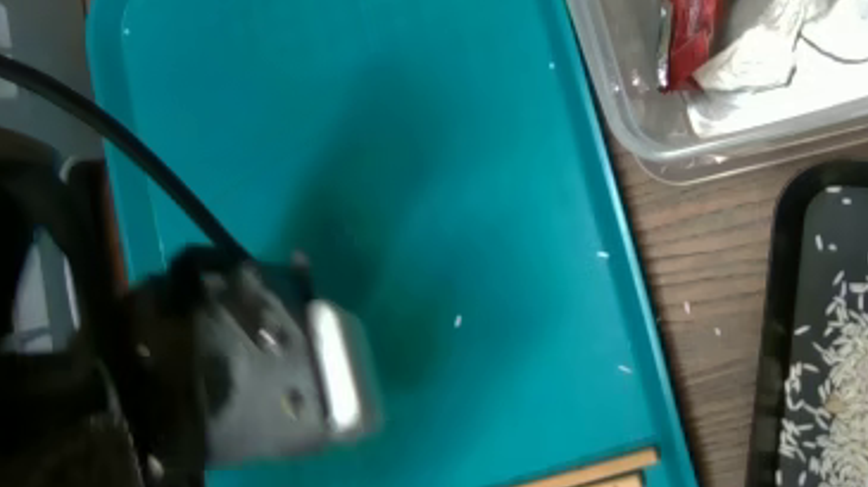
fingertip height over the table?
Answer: 26.8 cm
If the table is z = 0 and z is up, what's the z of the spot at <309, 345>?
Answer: 15.2 cm
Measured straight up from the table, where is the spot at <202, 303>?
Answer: 15.0 cm
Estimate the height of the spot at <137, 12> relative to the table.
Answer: 0.0 cm
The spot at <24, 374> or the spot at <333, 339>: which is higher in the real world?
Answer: the spot at <24, 374>
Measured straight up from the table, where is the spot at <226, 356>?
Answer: 15.5 cm
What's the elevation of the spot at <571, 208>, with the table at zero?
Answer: 0.0 cm
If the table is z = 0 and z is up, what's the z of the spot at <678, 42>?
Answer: 4.4 cm
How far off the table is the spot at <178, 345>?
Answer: 15.5 cm
